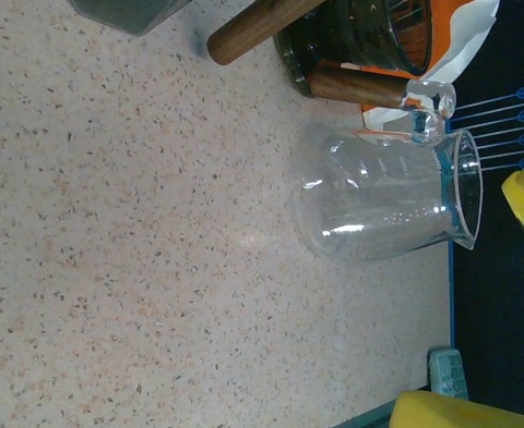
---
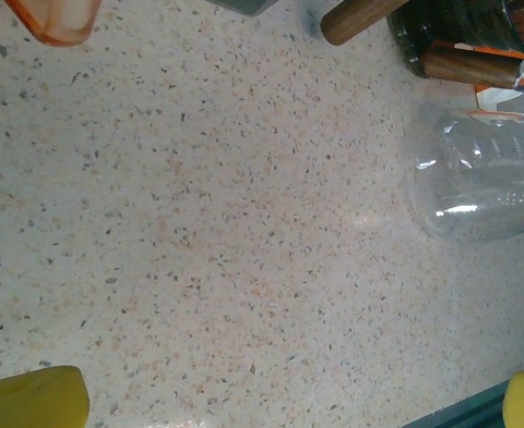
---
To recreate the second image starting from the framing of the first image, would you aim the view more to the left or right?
Left.
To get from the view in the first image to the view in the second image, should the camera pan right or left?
Left.
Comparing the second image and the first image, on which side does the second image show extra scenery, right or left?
Left.
